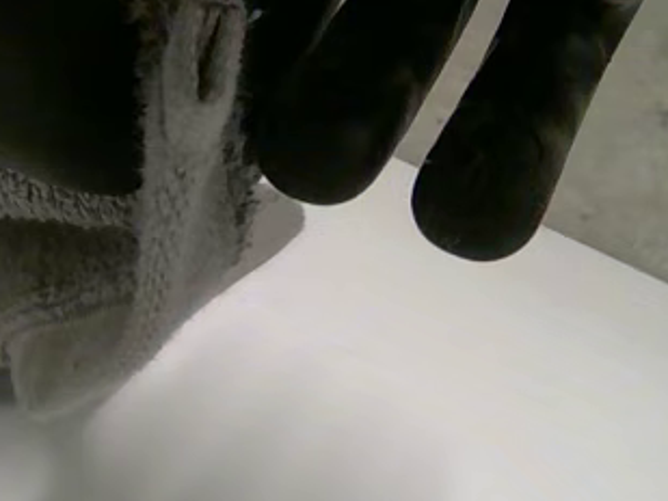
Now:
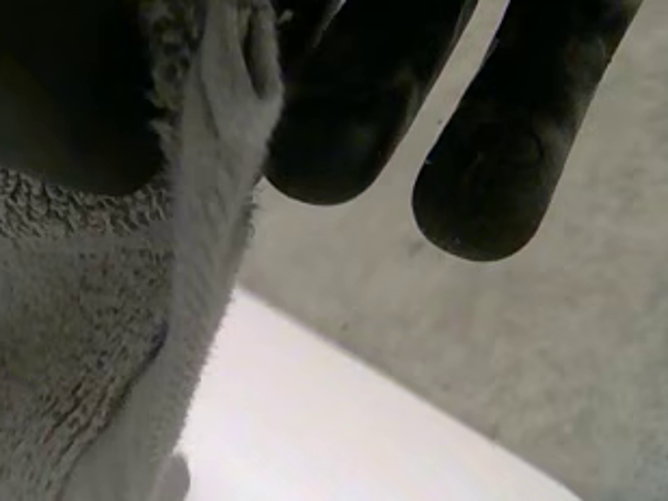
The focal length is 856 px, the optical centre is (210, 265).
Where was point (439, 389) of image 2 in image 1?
out of view
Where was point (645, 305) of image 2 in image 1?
out of view
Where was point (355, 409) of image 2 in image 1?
[626, 298]
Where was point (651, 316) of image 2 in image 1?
out of view
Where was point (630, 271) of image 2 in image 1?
out of view
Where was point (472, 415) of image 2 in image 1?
out of view
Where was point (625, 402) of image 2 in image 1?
out of view
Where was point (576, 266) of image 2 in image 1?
out of view
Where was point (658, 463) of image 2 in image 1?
out of view
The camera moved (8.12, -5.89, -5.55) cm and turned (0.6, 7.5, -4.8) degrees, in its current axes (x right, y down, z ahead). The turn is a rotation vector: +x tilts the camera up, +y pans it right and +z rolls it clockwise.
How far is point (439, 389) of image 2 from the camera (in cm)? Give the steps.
Same point in image 1: out of view, so can't triangulate
Depth by eye ≈ 69.8 cm
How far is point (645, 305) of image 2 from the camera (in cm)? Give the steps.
Same point in image 1: out of view, so can't triangulate
Depth by eye ≈ 63.7 cm
